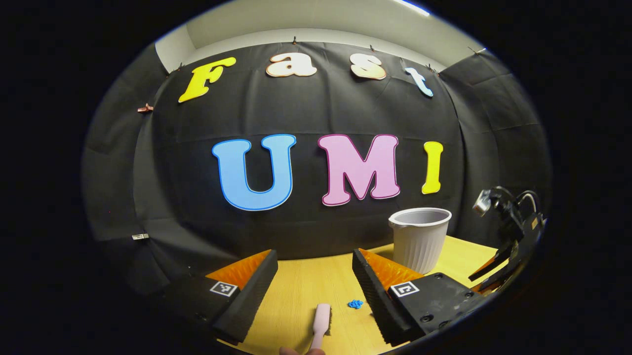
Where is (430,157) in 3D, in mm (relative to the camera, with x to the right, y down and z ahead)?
(619, -149, 677)

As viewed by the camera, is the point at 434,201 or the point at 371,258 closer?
the point at 371,258

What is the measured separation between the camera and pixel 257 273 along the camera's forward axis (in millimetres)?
93

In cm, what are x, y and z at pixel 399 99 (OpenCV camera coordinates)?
(43.3, -48.1, 62.7)

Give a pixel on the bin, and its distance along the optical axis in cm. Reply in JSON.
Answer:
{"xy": [420, 237], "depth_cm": 37.5}

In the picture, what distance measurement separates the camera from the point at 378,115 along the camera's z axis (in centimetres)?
62.1

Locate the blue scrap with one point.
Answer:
(355, 303)

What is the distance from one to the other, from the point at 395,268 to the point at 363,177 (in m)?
0.553

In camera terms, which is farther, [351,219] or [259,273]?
[351,219]

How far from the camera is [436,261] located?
0.381 metres

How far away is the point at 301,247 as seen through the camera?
2.059ft

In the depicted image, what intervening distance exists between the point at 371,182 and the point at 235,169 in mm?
544

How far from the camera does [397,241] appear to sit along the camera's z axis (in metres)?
0.446

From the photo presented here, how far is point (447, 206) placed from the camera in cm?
71.4

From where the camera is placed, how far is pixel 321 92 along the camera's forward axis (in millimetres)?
567

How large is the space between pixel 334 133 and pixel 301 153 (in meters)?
0.161

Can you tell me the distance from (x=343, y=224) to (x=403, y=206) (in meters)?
0.321

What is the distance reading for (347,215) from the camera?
0.629 metres

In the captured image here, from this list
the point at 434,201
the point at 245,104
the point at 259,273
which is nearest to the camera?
the point at 259,273
